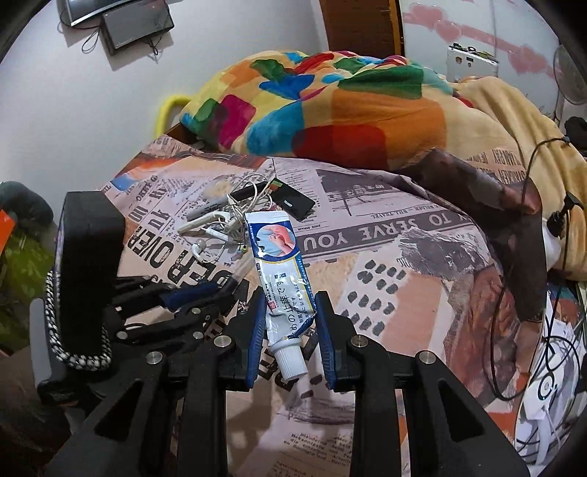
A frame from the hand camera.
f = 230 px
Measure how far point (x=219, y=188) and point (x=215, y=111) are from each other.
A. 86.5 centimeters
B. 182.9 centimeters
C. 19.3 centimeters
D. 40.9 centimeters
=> D
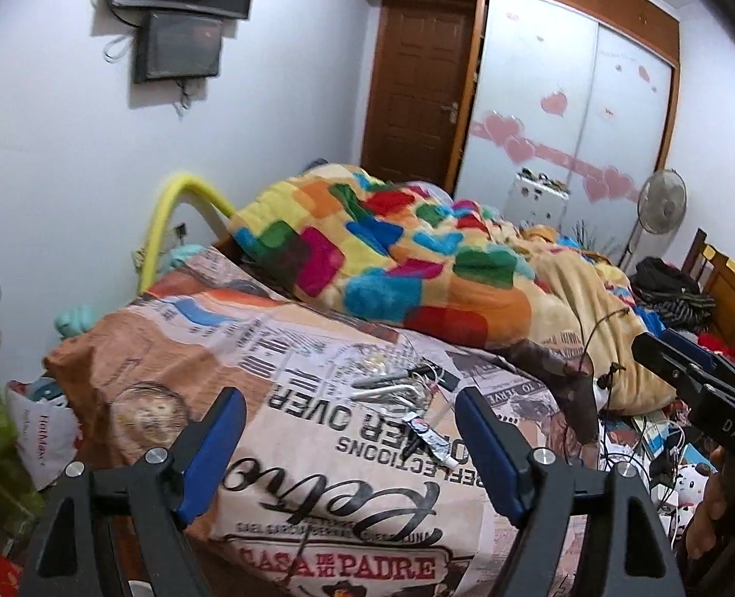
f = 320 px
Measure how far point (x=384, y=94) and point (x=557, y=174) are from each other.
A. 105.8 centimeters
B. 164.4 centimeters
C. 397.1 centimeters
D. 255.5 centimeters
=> B
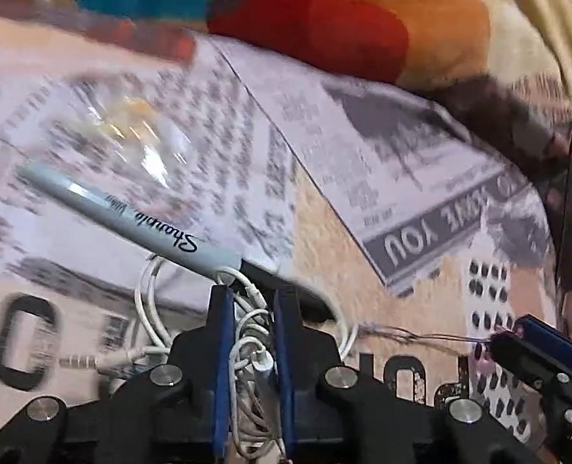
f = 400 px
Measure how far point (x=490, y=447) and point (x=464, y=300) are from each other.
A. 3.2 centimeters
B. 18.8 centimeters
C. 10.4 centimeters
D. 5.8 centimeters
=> B
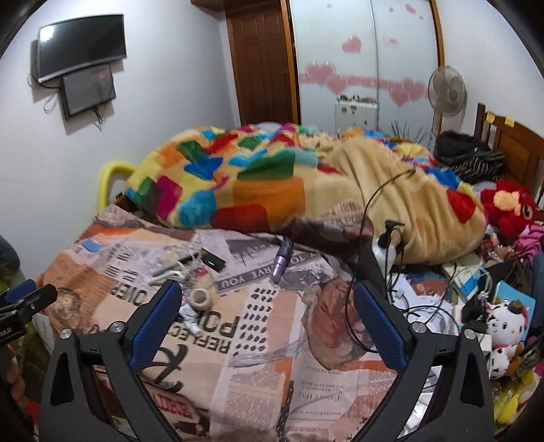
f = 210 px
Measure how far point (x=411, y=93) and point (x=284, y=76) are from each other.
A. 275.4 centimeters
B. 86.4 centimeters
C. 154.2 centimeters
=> C
